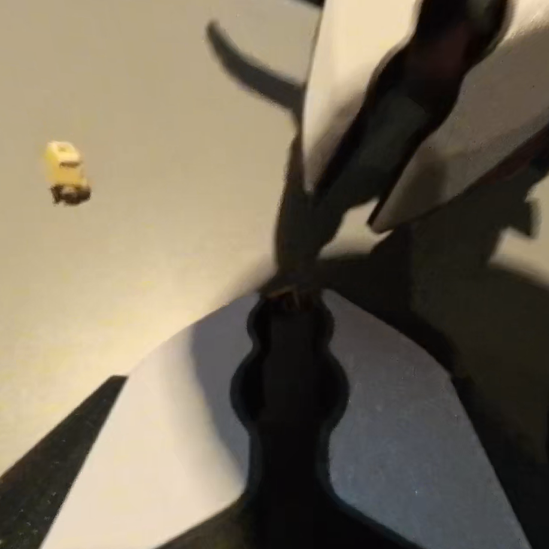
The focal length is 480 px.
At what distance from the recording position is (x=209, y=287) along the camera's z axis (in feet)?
0.554

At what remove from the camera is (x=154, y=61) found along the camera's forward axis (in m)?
0.207

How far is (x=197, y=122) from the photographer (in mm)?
199

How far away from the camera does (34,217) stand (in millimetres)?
167

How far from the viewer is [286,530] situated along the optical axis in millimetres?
138

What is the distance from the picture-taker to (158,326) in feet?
0.521

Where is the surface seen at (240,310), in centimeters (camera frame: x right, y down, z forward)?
(-0.8, 1.0, 11.5)

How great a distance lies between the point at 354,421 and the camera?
0.266 feet

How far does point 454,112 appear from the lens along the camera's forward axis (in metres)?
0.126

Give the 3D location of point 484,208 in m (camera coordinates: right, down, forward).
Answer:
(0.092, -0.027, 0.213)

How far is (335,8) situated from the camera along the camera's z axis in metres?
0.135
